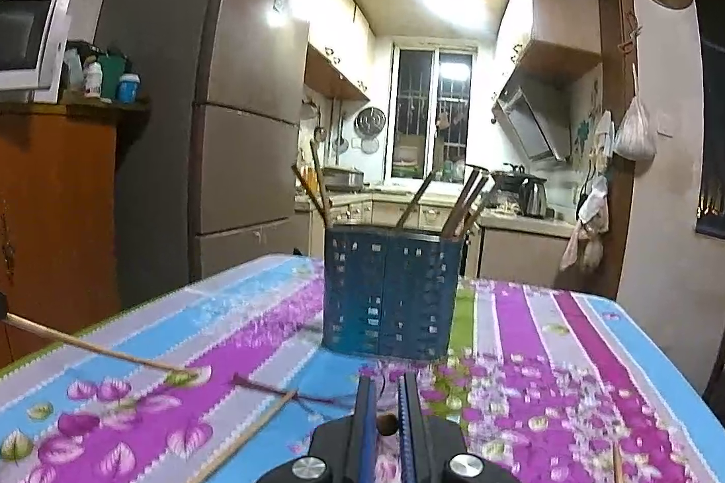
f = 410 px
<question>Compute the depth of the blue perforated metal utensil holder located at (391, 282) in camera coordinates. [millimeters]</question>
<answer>425 mm, roughly.</answer>
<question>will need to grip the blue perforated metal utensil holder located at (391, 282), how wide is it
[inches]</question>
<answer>Best guess: 6 in.</answer>
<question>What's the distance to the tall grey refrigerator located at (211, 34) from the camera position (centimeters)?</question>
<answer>The depth is 84 cm.</answer>
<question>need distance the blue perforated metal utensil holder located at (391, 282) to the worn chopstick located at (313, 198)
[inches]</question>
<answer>Roughly 5 in in a straight line.</answer>
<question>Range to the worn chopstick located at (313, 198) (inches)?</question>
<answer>Around 17 in.</answer>
